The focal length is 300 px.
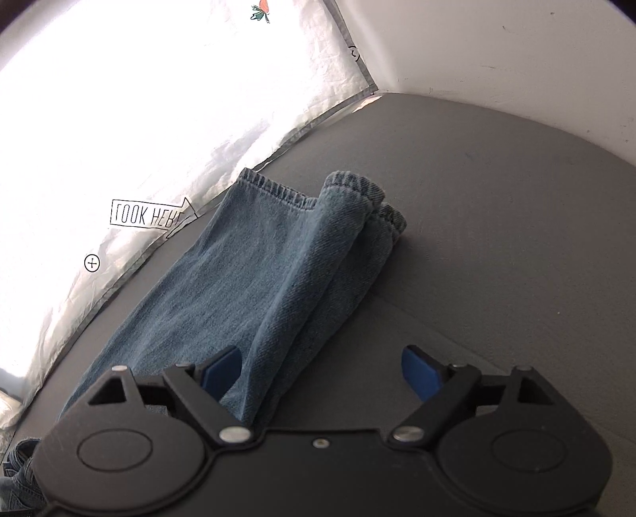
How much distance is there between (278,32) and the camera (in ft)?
0.96

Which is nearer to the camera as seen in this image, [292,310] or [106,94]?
[292,310]

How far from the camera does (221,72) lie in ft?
0.97

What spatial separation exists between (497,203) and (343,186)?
127 mm

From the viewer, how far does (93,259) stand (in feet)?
1.12

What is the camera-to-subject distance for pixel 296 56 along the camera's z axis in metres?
0.33

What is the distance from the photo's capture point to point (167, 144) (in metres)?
0.32

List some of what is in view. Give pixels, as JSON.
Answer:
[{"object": "white wall", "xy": [517, 52]}]

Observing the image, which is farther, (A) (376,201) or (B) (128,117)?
(B) (128,117)

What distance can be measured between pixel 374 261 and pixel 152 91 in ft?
1.13

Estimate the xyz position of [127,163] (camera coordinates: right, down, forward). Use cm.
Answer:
(-26.4, -15.1, 30.9)

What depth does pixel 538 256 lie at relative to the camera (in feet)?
0.52

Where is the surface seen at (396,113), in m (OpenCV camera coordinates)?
(0.097, -0.221, 0.349)

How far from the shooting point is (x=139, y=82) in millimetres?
252

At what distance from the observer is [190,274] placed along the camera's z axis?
271 millimetres

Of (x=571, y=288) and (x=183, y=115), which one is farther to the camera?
(x=183, y=115)

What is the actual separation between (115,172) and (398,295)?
0.38 meters

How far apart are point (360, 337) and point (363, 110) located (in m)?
0.37
